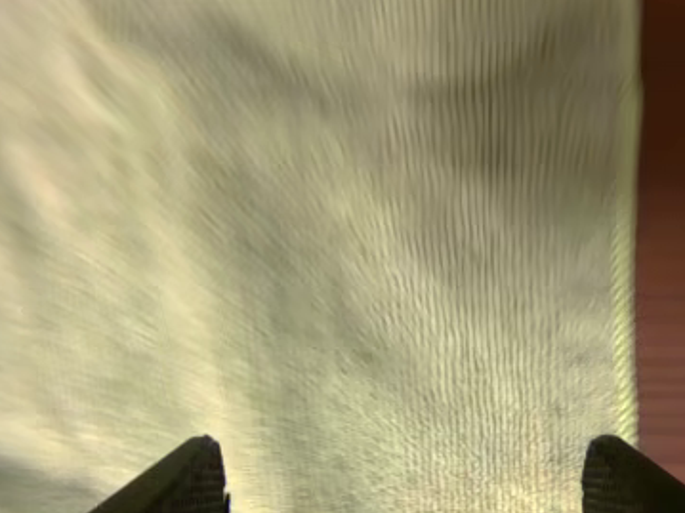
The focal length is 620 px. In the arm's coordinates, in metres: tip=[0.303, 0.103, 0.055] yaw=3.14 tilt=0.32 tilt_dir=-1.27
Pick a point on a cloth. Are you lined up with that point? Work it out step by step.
Cloth: at (214, 170)
Spot straight below the gripper: (423, 364)
Error right in the picture: about -0.054 m
Error up in the picture: about 0.049 m
Picture right, in the arm's axes = (cos(yaw), sin(yaw)) = (cos(3.14), sin(3.14)) = (-1.000, 0.002)
Picture up, in the arm's axes = (-sin(yaw), cos(yaw)) = (-0.002, -1.000)
Move = error right * picture right + error up * picture up = -0.054 * (-1.000, 0.002) + 0.049 * (-0.002, -1.000) = (0.054, -0.049) m
New position = tip + move = (0.303, 0.103) + (0.054, -0.049) = (0.357, 0.054) m
Distance to move = sqrt(0.054^2 + (-0.049)^2) = 0.073 m
Lined up (within 0.02 m)? 0.073 >= 0.02, so no
